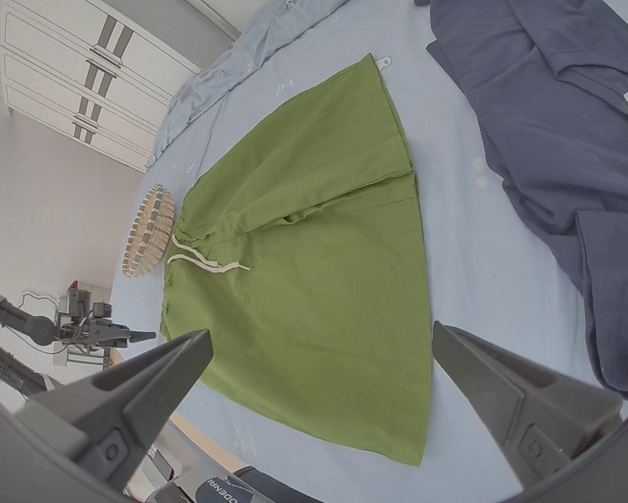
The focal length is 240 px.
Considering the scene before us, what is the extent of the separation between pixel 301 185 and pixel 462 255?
0.186 metres

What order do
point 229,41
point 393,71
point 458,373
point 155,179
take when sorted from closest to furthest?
point 458,373 → point 393,71 → point 155,179 → point 229,41

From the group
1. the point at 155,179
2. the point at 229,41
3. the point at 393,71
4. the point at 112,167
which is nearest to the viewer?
the point at 393,71

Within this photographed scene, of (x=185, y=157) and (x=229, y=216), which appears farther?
(x=185, y=157)

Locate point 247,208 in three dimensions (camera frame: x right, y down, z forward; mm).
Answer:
(-90, -57, 312)

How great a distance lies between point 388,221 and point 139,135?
219.3cm

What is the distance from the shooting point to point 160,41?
841mm

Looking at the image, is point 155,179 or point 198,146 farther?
point 155,179

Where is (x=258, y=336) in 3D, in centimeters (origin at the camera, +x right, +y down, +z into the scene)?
(-6.8, 10.5, 28.8)

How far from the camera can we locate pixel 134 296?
69.8 centimetres

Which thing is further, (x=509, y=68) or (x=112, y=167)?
(x=112, y=167)

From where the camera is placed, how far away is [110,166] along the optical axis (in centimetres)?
192.5

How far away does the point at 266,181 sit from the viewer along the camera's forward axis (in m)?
0.328

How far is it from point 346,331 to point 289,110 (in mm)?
354

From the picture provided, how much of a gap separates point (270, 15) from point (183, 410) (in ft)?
3.392

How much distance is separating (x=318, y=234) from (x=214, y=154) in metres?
0.451

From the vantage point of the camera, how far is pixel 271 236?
0.323 metres

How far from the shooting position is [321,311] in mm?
250

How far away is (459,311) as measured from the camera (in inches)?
6.95

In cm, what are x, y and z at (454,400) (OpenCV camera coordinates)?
(11.0, 12.2, 16.2)

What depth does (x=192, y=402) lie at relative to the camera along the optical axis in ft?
1.174

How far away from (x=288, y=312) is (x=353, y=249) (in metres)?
0.105

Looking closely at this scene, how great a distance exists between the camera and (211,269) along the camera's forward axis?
0.383 m
